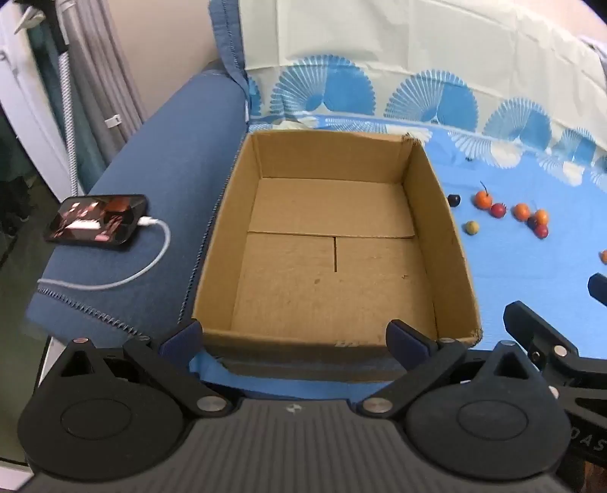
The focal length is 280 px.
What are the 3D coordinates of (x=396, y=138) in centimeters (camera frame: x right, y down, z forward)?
(16.4, -18.9, 41.5)

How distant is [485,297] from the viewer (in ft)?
1.22

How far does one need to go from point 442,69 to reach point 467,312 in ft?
2.00

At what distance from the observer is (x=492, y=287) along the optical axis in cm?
37.9

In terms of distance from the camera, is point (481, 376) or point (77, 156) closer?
point (481, 376)

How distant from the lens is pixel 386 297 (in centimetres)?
36.0

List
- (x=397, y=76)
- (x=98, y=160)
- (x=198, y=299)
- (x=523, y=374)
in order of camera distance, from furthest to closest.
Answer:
1. (x=98, y=160)
2. (x=397, y=76)
3. (x=198, y=299)
4. (x=523, y=374)

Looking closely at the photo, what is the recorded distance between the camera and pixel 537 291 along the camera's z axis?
0.36m

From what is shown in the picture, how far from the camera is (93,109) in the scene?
0.56 m

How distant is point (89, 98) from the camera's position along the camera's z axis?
0.53m

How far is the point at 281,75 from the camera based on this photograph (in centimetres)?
56.8

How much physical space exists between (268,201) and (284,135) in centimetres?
11.4

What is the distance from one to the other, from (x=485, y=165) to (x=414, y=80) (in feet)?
0.89

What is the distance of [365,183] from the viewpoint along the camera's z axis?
0.49 metres

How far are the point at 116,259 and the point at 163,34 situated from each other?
0.84 metres

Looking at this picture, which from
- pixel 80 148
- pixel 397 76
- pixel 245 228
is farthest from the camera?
pixel 80 148

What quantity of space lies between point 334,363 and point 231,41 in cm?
70.5

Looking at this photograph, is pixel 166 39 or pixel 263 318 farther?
pixel 166 39

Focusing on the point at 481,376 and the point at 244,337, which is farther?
the point at 244,337

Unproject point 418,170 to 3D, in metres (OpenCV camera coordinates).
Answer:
(0.196, -0.133, 0.409)

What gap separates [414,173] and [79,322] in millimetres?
507

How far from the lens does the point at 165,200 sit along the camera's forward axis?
0.34 m

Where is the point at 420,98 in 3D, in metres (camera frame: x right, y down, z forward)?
(0.313, -0.391, 0.584)
